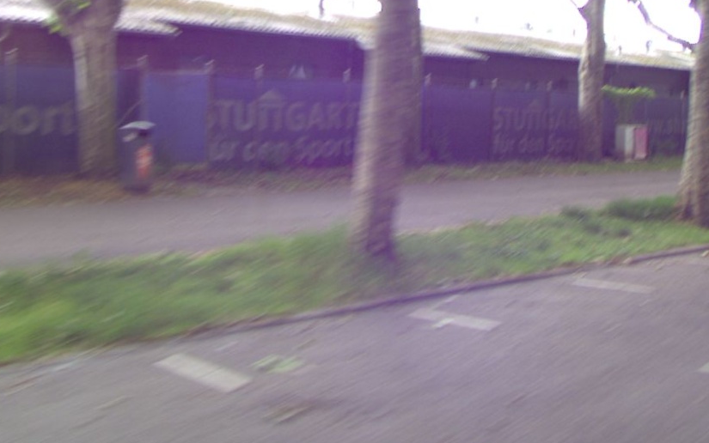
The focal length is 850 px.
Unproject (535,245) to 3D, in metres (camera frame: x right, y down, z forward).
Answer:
(2.37, 0.29, 11.27)

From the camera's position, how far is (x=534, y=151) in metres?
24.0

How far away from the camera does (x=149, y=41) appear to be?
19.8 meters

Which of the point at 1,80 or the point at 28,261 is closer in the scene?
the point at 28,261

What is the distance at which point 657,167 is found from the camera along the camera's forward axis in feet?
74.9

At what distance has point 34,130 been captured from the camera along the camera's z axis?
14752 mm

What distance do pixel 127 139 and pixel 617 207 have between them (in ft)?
26.2

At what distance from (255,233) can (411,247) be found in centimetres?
179

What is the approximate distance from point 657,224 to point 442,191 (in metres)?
3.98

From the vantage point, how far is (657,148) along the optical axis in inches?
1099

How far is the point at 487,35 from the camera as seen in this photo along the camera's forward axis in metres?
31.7

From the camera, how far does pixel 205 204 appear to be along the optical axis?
1290 centimetres

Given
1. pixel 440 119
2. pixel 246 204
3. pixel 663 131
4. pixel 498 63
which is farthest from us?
pixel 498 63

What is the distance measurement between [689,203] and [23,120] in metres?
11.2

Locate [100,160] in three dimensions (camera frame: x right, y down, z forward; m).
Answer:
(-4.23, -1.00, 14.21)

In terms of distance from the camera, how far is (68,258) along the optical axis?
8.59m

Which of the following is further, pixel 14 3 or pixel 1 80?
pixel 14 3

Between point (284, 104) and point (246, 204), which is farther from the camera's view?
point (284, 104)

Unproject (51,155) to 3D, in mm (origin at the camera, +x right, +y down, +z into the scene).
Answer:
(-5358, -1131, 15032)

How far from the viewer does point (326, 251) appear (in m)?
9.04

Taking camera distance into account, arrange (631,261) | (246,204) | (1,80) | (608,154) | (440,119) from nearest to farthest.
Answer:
(631,261) → (246,204) → (1,80) → (440,119) → (608,154)

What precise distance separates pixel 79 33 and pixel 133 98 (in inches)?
85.3

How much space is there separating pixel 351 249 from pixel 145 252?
2.19 m
